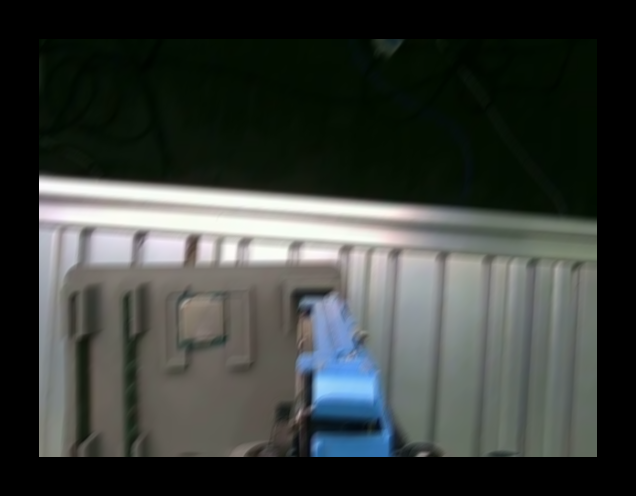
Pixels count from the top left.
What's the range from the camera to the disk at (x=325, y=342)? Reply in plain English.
Depth: 162 millimetres.
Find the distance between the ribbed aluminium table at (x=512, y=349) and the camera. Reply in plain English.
362 millimetres.
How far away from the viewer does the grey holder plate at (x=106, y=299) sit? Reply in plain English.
That's 318 millimetres.
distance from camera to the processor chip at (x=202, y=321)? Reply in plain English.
I'd estimate 320 millimetres.
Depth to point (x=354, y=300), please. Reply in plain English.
Looks like 350 millimetres.
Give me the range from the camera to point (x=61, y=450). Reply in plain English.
Roughly 322 millimetres from the viewpoint.
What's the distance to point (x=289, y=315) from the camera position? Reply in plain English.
Roughly 325 millimetres.
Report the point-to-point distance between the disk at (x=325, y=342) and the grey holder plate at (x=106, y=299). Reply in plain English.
I get 222 millimetres.
